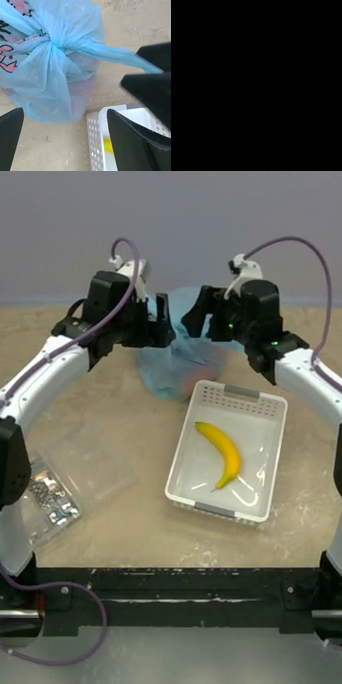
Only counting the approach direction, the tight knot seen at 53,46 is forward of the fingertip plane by 0.112 m.
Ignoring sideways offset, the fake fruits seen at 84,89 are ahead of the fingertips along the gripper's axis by 0.106 m.
